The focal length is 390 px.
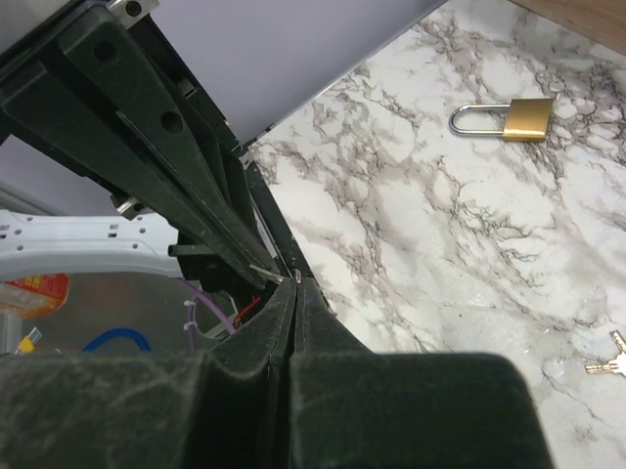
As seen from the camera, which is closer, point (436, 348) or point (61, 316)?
point (436, 348)

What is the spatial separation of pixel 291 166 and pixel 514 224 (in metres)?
0.324

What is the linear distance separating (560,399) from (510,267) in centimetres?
12.9

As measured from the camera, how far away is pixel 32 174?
584mm

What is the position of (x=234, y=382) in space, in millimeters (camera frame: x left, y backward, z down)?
(9, -42, 16)

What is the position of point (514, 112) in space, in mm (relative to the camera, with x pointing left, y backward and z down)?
(-237, -455, -148)

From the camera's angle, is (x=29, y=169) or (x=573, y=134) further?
(x=29, y=169)

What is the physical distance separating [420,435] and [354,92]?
630mm

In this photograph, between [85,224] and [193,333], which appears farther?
[193,333]

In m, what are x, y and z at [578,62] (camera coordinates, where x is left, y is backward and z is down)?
(-0.323, -0.466, -0.215)

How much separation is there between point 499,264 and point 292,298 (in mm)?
349

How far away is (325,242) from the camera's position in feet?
1.665

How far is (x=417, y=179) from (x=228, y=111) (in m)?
0.354

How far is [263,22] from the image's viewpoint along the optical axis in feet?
1.880

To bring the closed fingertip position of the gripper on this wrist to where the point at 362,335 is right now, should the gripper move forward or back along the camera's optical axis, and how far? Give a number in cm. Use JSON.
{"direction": "forward", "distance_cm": 28.3}

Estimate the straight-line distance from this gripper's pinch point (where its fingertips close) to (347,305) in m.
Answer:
0.316

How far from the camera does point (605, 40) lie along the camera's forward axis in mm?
457

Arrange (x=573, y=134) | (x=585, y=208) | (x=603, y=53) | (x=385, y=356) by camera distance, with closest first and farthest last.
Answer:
(x=385, y=356) → (x=585, y=208) → (x=573, y=134) → (x=603, y=53)

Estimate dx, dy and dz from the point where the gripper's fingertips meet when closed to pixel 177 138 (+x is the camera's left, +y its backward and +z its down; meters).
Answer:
(0.050, -0.008, -0.060)

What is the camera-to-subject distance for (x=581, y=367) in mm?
335

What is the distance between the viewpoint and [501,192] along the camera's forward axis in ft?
1.430

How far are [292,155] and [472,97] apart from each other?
27.0 centimetres

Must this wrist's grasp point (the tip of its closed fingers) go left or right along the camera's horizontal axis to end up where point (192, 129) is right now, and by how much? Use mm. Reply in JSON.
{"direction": "left", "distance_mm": 54}

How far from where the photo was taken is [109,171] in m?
0.153

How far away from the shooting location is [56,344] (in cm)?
64.0

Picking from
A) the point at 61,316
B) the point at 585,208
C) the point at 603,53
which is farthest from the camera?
the point at 61,316

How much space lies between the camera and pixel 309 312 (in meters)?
0.105
